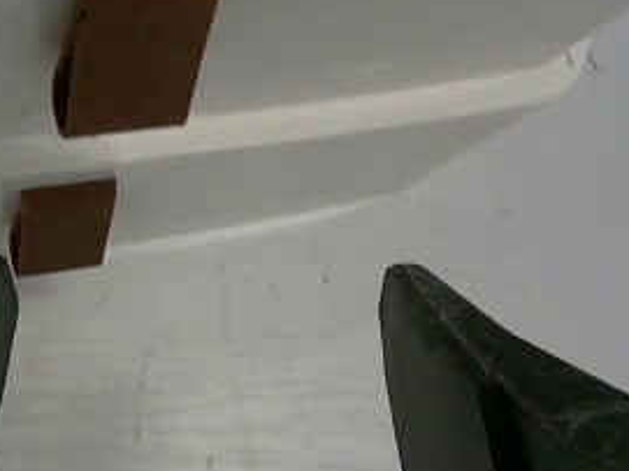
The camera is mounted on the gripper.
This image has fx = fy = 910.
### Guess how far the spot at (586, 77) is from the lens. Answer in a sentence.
From the lens, the spot at (586, 77) is about 34 centimetres away.

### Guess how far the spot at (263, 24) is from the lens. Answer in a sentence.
From the lens, the spot at (263, 24) is about 15 centimetres away.

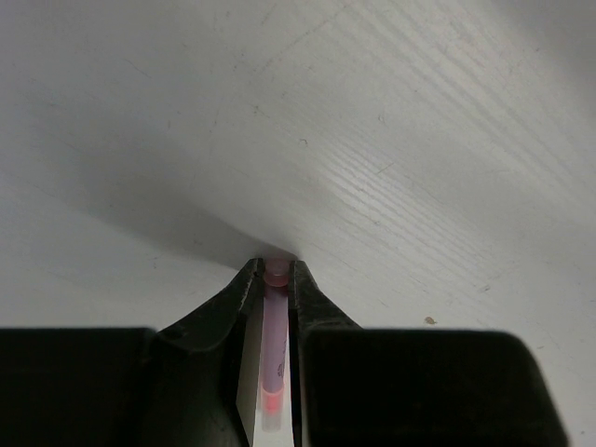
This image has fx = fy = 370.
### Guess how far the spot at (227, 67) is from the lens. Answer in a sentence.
From the lens, the spot at (227, 67) is about 10 centimetres away.

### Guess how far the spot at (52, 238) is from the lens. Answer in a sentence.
From the lens, the spot at (52, 238) is about 13 centimetres away.

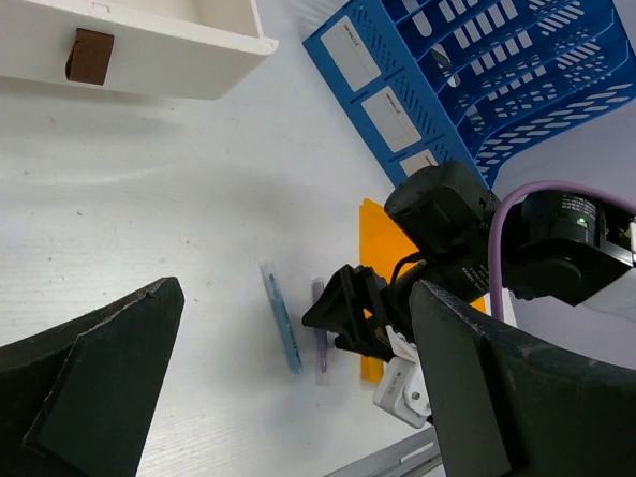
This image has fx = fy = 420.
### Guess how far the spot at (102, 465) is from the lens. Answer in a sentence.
From the lens, the spot at (102, 465) is about 9 centimetres away.

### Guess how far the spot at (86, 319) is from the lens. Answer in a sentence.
From the lens, the spot at (86, 319) is about 10 centimetres away.

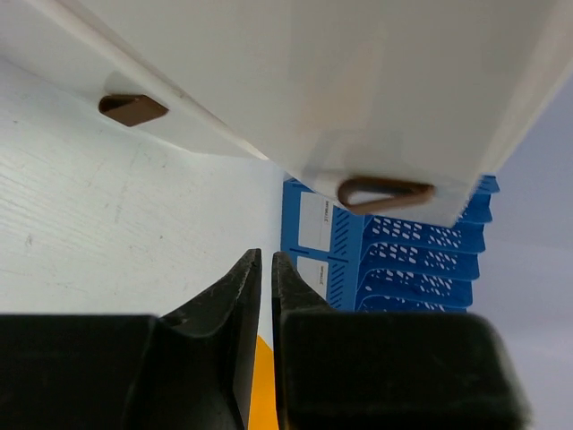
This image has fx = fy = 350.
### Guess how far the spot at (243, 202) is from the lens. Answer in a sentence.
From the lens, the spot at (243, 202) is about 43 centimetres away.

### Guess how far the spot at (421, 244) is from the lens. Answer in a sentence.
From the lens, the spot at (421, 244) is about 67 centimetres away.

